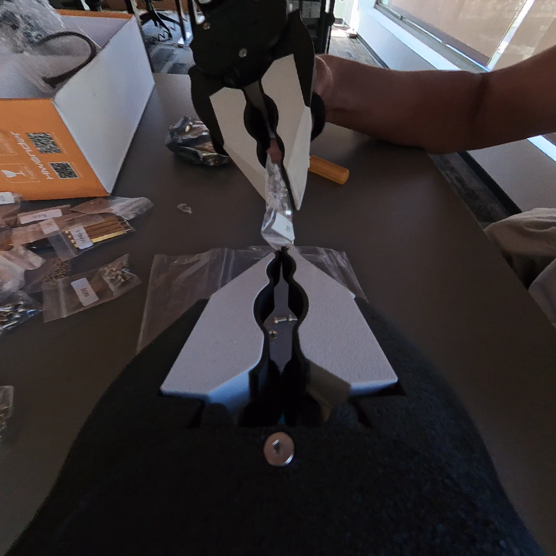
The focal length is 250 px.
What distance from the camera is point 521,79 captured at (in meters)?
0.285

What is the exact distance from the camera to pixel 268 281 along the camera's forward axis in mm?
106

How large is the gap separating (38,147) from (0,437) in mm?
214

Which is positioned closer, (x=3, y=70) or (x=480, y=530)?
(x=480, y=530)

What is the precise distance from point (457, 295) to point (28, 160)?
0.390 meters

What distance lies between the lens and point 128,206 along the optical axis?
0.793 feet

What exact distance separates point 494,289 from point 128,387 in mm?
280

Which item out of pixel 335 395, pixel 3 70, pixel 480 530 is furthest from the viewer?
pixel 3 70

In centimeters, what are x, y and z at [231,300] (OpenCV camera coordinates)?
(-1.7, 0.8, 9.6)

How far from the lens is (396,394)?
0.208 ft

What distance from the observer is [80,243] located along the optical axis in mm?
219

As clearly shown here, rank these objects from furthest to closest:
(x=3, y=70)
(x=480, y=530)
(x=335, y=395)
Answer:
(x=3, y=70) > (x=335, y=395) > (x=480, y=530)

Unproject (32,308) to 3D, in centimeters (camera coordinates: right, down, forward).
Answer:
(-17.7, 2.2, 18.6)

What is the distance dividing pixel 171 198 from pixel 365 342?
10.17 inches

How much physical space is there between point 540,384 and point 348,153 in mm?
313

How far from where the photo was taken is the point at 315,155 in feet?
1.096

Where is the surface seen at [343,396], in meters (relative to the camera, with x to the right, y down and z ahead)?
(0.017, 0.031, 0.065)

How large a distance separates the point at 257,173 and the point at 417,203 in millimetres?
215

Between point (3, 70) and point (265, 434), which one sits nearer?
point (265, 434)

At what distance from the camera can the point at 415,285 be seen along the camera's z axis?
217 millimetres

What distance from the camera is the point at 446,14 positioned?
84.35 inches

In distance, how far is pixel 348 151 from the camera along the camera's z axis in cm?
34.5

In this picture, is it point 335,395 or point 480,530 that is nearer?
point 480,530
